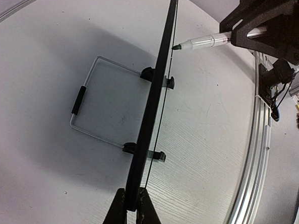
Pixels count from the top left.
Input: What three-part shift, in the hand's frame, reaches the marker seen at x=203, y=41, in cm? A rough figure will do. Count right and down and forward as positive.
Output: (5, -8, 6)
